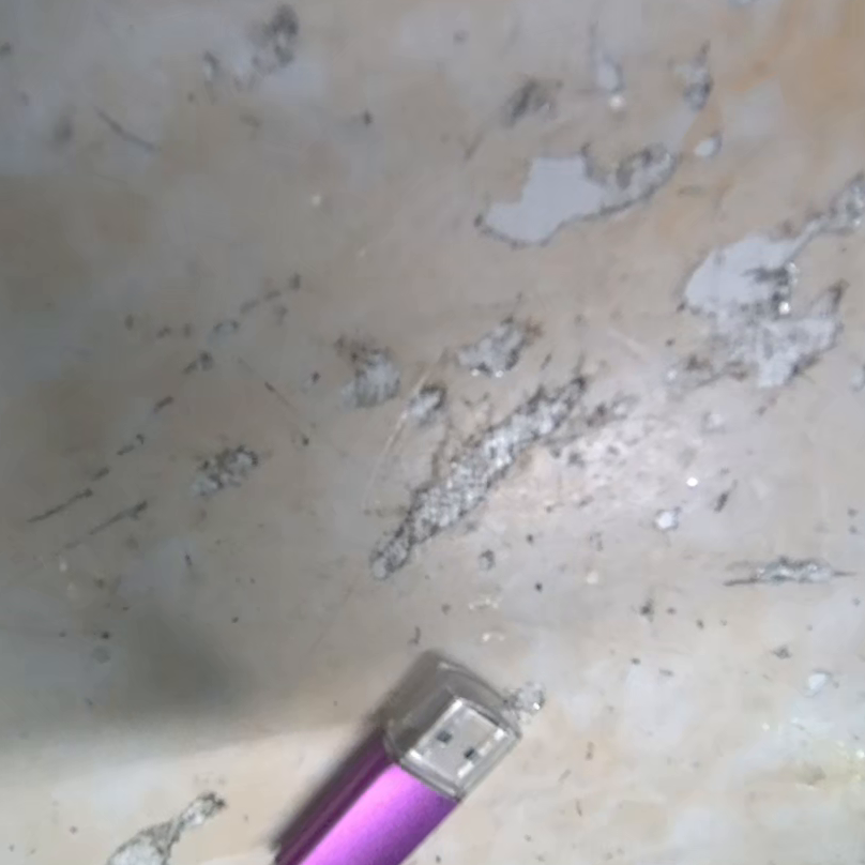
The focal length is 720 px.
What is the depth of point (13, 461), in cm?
9.9
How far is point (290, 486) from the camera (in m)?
0.10
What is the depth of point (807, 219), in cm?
9.4
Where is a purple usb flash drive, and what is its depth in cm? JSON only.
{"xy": [442, 738], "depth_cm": 11.8}
